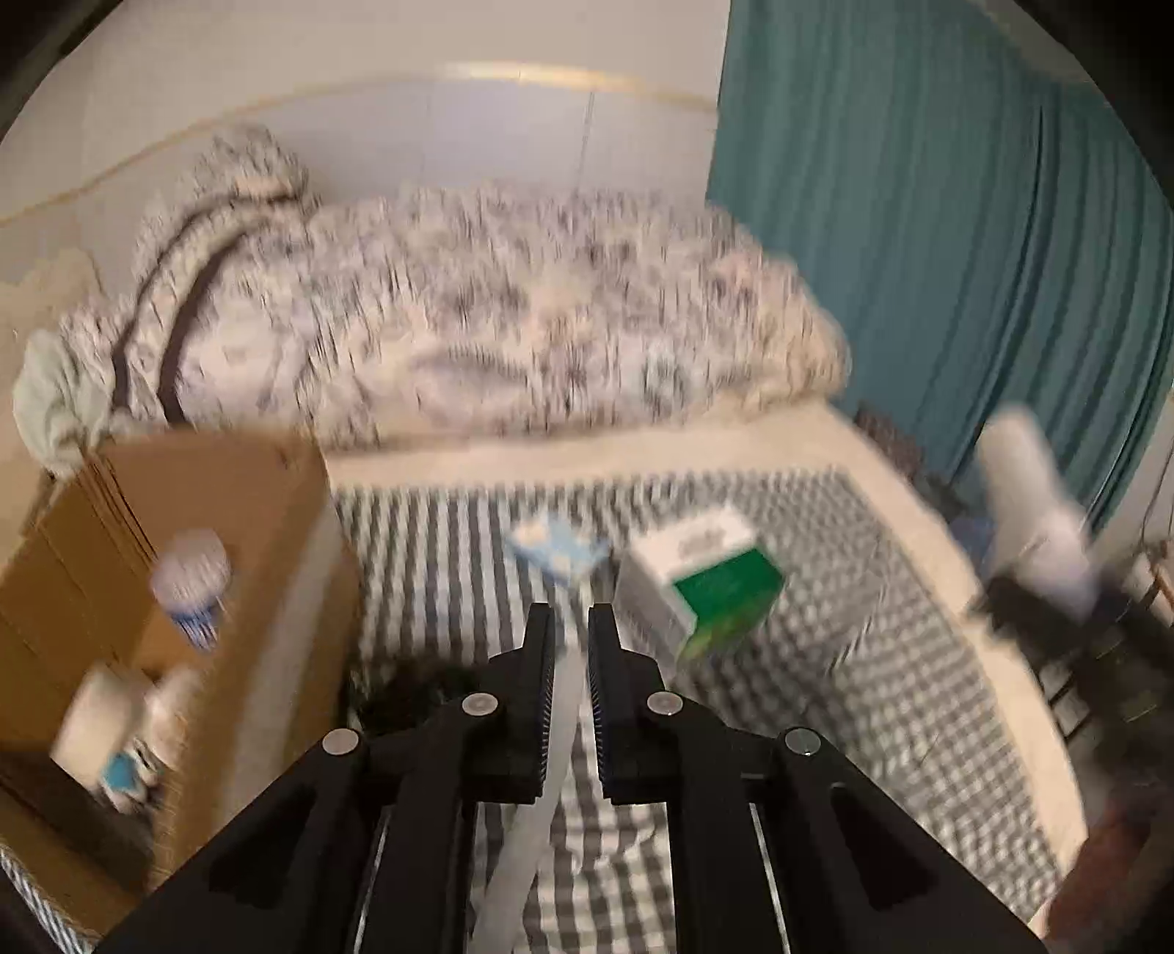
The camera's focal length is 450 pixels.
The cardboard box at x=295, y=594 is where the small blue packet at x=548, y=541 needs to go. Does it have to move closer to the camera or farther from the camera?
Answer: closer
To bring the small blue packet at x=548, y=541 to the cardboard box at x=295, y=594, is the motion to the right or to the left in the image?
Answer: left
